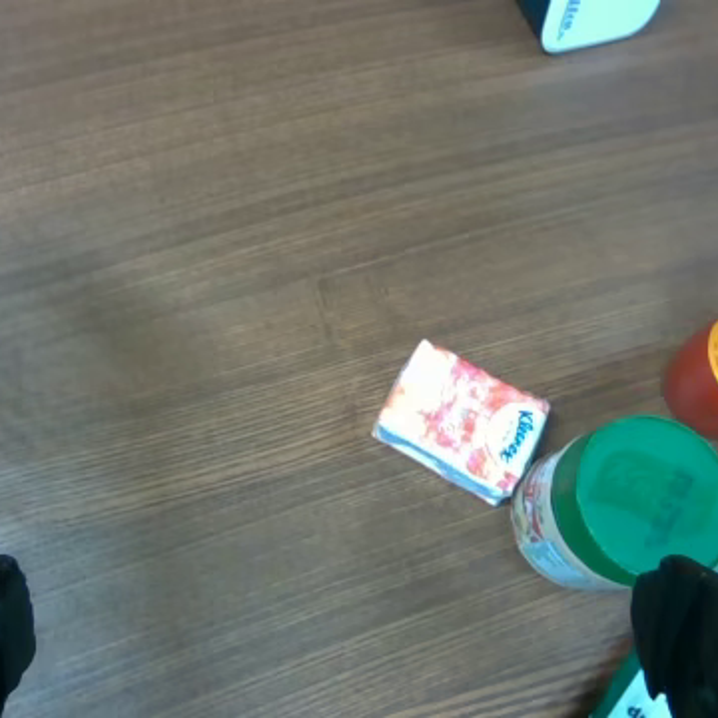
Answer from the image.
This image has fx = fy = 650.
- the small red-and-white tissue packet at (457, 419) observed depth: 0.316m
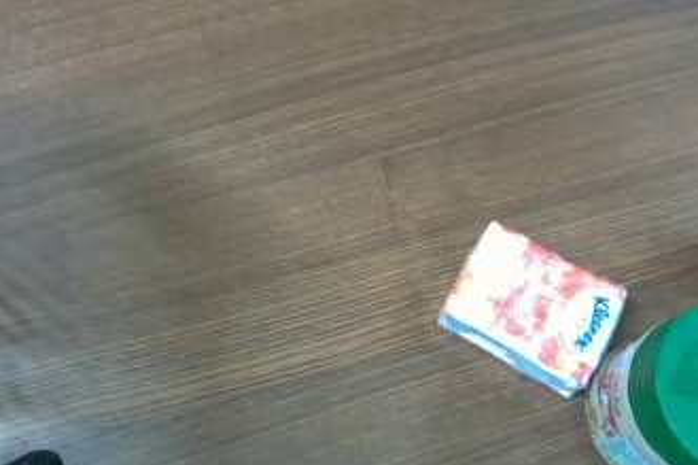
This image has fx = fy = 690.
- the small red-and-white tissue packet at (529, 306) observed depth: 0.315m
